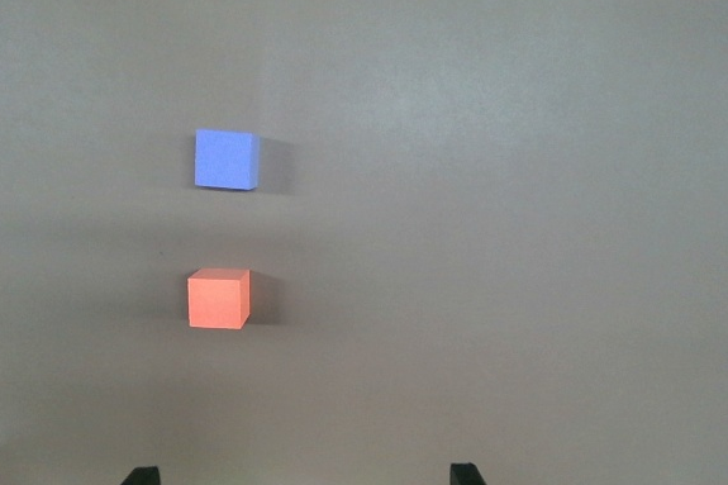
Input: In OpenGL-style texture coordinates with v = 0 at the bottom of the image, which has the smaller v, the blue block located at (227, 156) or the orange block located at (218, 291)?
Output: The orange block
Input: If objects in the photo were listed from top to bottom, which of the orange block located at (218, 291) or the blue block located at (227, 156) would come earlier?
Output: The blue block
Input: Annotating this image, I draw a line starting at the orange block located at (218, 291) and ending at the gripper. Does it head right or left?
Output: Right
